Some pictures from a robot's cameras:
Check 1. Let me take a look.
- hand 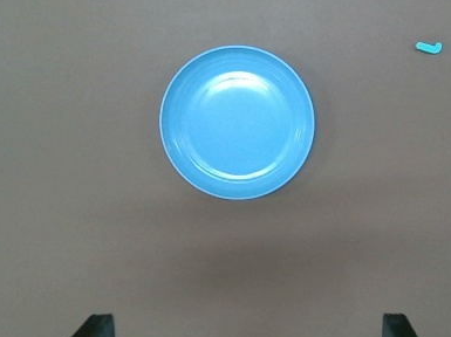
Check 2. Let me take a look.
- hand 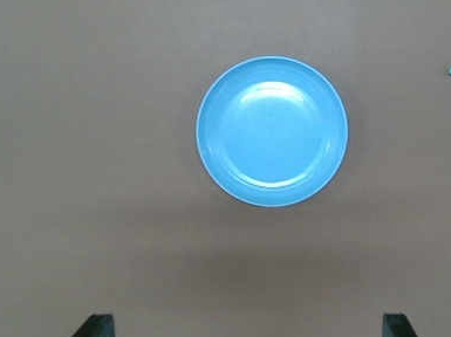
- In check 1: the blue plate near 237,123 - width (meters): 0.20
